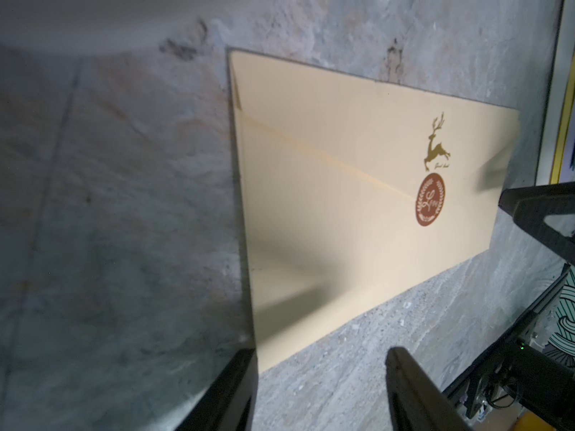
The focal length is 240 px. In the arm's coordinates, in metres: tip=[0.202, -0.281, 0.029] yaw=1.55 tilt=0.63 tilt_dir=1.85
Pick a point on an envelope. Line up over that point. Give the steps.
Envelope: pixel (373, 165)
Going straight down, the gripper lands at: (295, 324)
Gap right in the picture: about 0.043 m
Gap up in the picture: about 0.066 m
Picture right, in the arm's axes = (cos(yaw), sin(yaw)) = (cos(1.55), sin(1.55)) = (0.021, 1.000)
Picture up, in the arm's axes = (-sin(yaw), cos(yaw)) = (-1.000, 0.021)
Move = gap right * picture right + gap up * picture up = 0.043 * (0.021, 1.000) + 0.066 * (-1.000, 0.021) = (-0.065, 0.044) m
Goal = tip + move = (0.202, -0.281) + (-0.065, 0.044) = (0.137, -0.237) m
Distance to move = sqrt((-0.065)^2 + 0.044^2) = 0.078 m
Already lined up (within 0.02 m)? 0.078 >= 0.02, so no
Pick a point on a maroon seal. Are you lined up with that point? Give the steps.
Maroon seal: pixel (431, 193)
Going straight down, the gripper lands at: (295, 324)
Gap right in the picture: about 0.094 m
Gap up in the picture: about 0.047 m
Picture right, in the arm's axes = (cos(yaw), sin(yaw)) = (cos(1.55), sin(1.55)) = (0.021, 1.000)
Picture up, in the arm's axes = (-sin(yaw), cos(yaw)) = (-1.000, 0.021)
Move = gap right * picture right + gap up * picture up = 0.094 * (0.021, 1.000) + 0.047 * (-1.000, 0.021) = (-0.045, 0.095) m
Goal = tip + move = (0.202, -0.281) + (-0.045, 0.095) = (0.157, -0.186) m
Distance to move = sqrt((-0.045)^2 + 0.095^2) = 0.105 m
Lined up (within 0.02 m)? 0.105 >= 0.02, so no
